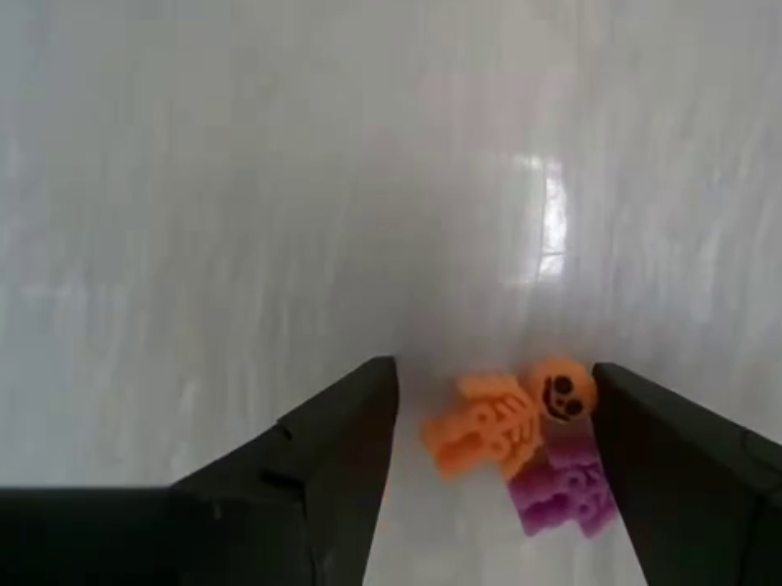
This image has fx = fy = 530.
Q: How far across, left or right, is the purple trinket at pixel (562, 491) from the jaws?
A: About 1.3 centimeters to the right, I think.
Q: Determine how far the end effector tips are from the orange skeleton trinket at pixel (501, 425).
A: roughly 1.1 centimeters
